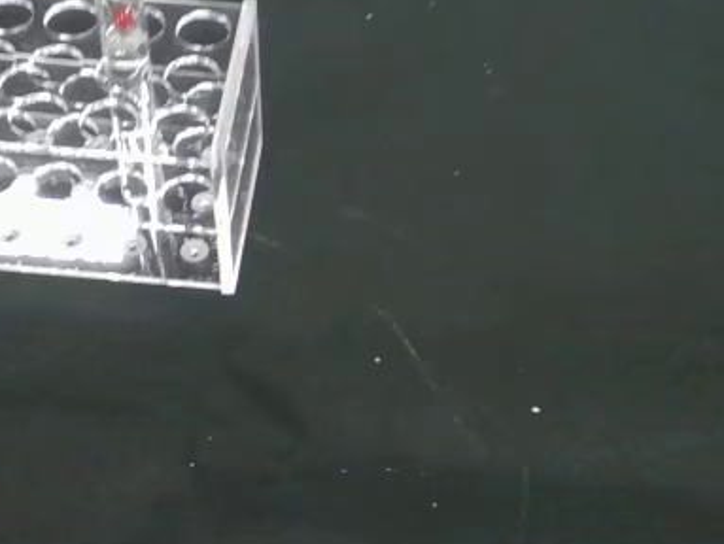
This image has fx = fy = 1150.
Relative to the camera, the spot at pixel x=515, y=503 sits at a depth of 378 mm.
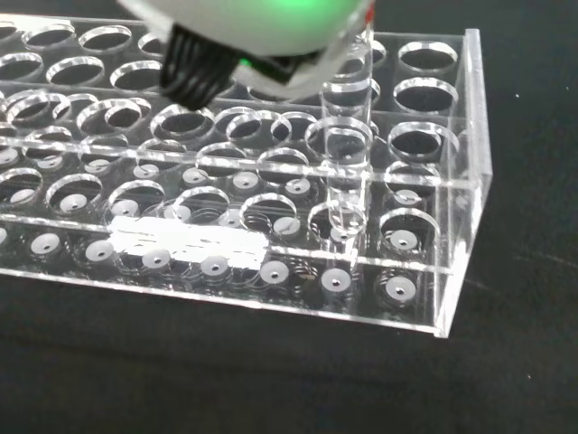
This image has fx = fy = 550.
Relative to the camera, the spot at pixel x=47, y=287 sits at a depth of 212 mm.
